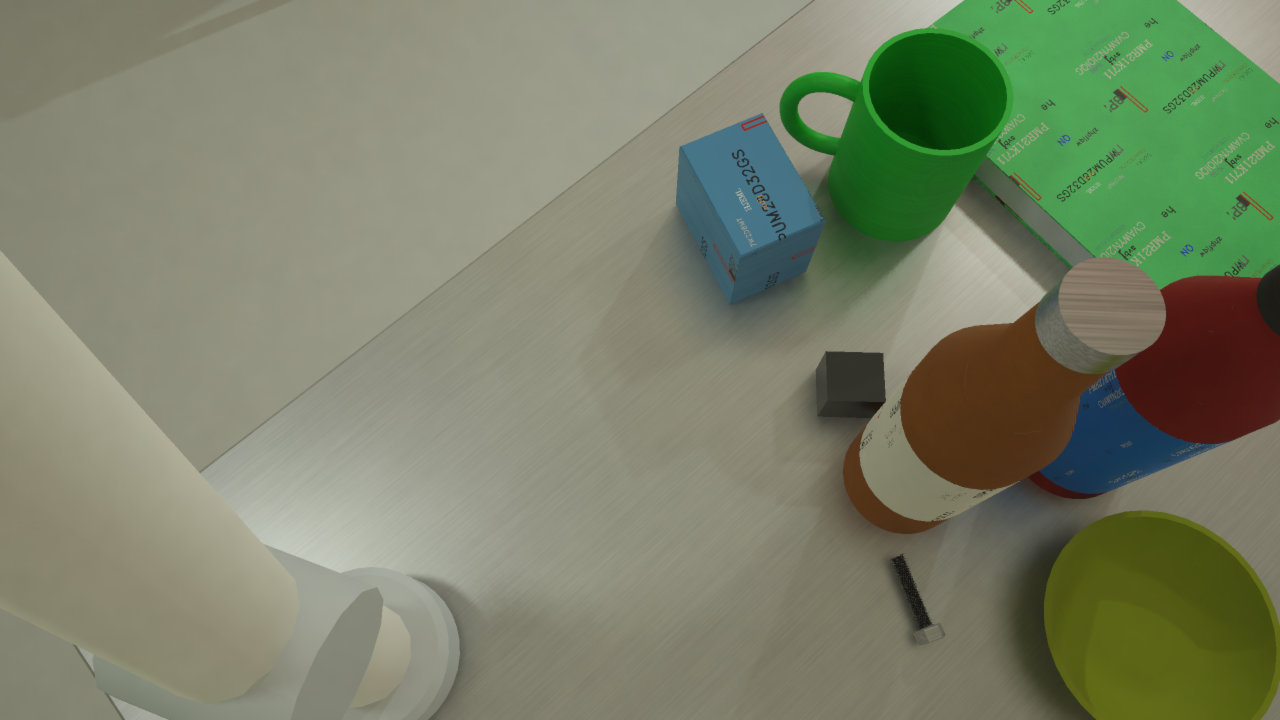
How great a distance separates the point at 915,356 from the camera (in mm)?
506

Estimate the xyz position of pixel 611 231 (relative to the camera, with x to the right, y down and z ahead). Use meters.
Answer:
(-0.016, -0.073, 0.531)

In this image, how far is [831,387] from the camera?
1.539ft

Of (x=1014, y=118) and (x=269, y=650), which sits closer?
(x=269, y=650)

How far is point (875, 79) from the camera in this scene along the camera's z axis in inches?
19.16

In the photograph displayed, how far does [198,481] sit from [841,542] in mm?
336

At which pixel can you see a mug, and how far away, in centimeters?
(922, 108), 52.1 centimeters

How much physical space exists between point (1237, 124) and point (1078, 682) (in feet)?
1.057

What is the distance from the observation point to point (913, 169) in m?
0.457

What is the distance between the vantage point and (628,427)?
19.43 inches

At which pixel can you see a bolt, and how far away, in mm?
(920, 611), 453 mm

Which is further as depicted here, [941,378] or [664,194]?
[664,194]

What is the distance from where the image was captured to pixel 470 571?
0.470m

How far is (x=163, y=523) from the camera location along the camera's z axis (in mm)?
190

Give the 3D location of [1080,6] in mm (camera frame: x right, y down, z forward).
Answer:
(258, -207, 551)

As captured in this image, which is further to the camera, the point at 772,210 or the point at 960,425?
the point at 772,210

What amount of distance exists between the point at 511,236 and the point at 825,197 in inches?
7.09

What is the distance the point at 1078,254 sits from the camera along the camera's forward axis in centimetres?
51.1

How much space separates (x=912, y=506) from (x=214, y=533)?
11.76 inches
